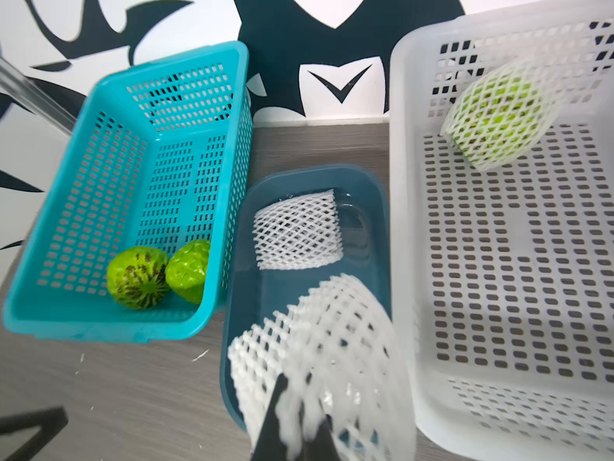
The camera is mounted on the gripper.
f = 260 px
width of the sleeved apple (centimetres) ... 8.1
the sleeved apple tip-to-tip length (centimetres) ... 12.0
depth reading for the dark blue tray (centimetres) ... 25.1
straight-line distance the white basket @ (402,202) to the dark blue tray @ (228,323) (centimetres) ... 18.7
camera-to-white basket distance (centimetres) ... 20.5
